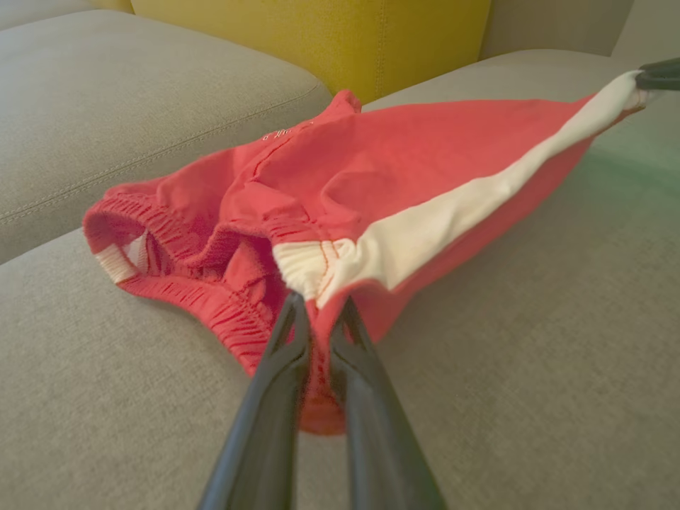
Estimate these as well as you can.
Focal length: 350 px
Query: In this picture, how far from the camera is point (x=139, y=241)?
Options: 58 cm | 33 cm | 18 cm | 10 cm
Result: 18 cm
Query: How far does point (x=139, y=241) sit from point (x=413, y=52)?
Options: 28 cm | 55 cm
Result: 55 cm
Query: what is distance of point (x=489, y=142) to the camera
Options: 8 cm | 5 cm | 14 cm | 26 cm
Result: 26 cm
Query: What distance separates point (x=627, y=479) from point (x=236, y=19)?
Options: 48 cm | 89 cm | 165 cm
Result: 89 cm
Query: Point (x=627, y=479) is how far from the camera?
Options: 13 cm | 8 cm
Result: 13 cm
Query: Which one is closer up, point (x=236, y=19) or point (x=102, y=284)?
Options: point (x=102, y=284) | point (x=236, y=19)
Result: point (x=102, y=284)
